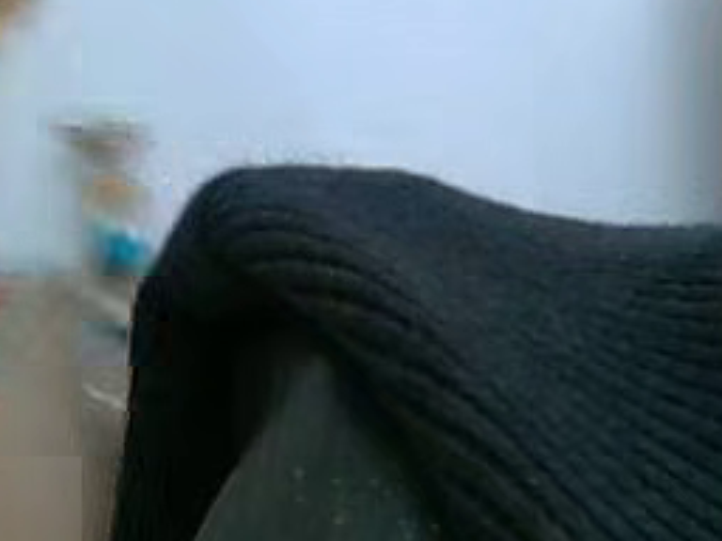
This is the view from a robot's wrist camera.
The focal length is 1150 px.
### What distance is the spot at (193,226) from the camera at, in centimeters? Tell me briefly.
The spot at (193,226) sits 8.3 cm from the camera.

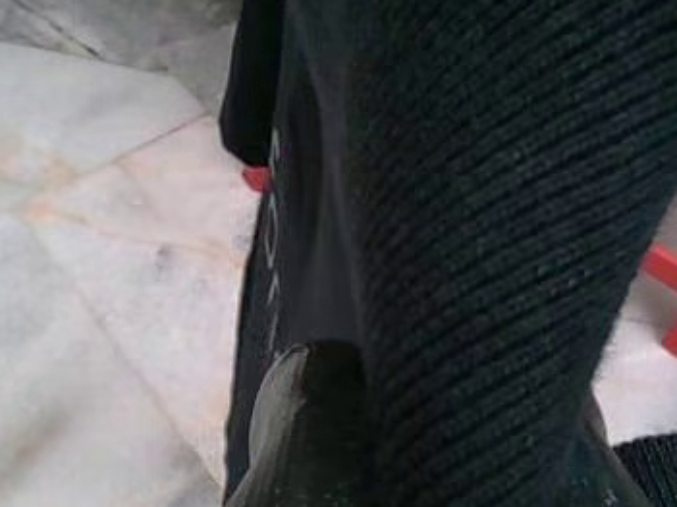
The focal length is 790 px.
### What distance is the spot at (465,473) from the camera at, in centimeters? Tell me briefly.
The spot at (465,473) sits 5.5 cm from the camera.

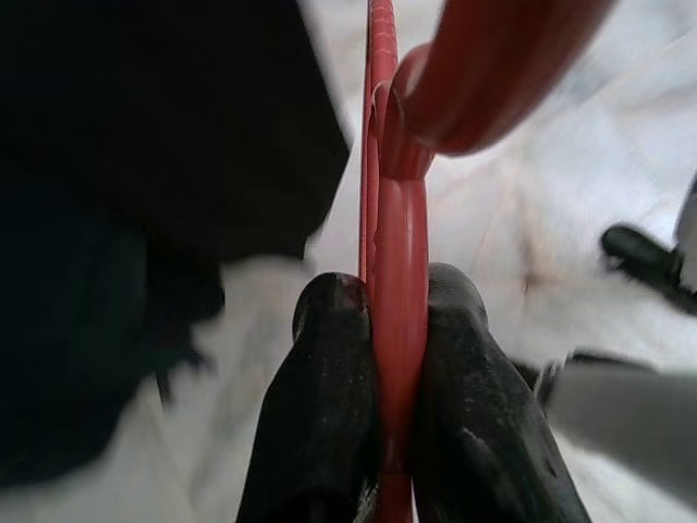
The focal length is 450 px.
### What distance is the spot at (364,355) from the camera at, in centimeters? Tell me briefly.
The spot at (364,355) sits 6.4 cm from the camera.

